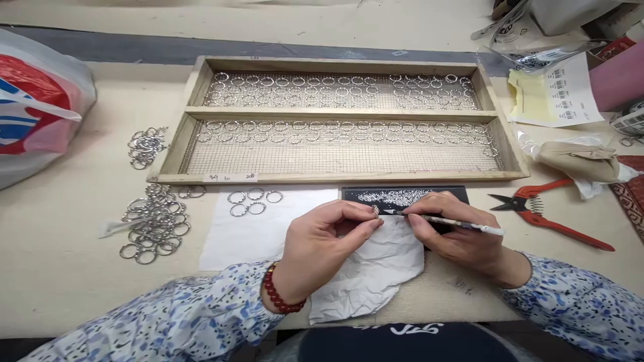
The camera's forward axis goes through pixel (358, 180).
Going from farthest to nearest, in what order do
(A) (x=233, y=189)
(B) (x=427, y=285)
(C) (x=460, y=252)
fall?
(A) (x=233, y=189)
(B) (x=427, y=285)
(C) (x=460, y=252)

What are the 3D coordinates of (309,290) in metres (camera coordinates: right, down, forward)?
(-0.040, 0.119, 0.130)

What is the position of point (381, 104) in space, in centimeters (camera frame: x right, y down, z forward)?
(3.8, -16.7, 26.4)

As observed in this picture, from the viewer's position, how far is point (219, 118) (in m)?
0.243

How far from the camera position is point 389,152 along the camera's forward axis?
0.780 ft

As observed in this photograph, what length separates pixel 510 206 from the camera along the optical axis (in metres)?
0.226

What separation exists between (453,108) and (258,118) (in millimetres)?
319

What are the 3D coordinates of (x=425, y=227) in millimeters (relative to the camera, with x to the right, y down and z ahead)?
(64, 61, 153)

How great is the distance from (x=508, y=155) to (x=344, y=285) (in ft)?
1.043

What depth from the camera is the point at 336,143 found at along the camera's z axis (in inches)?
9.28

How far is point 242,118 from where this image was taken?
0.242 metres

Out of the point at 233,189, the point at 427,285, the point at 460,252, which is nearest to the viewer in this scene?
the point at 460,252

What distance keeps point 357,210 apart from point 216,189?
19.9cm

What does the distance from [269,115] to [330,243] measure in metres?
0.244

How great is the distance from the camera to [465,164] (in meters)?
0.241

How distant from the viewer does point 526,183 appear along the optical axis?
24.3 cm

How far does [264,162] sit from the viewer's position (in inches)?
8.76

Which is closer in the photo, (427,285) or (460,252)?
(460,252)

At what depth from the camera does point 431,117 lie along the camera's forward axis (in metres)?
0.244

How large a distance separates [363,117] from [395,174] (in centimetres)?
12.7

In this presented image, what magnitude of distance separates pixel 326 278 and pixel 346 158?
18.0 cm
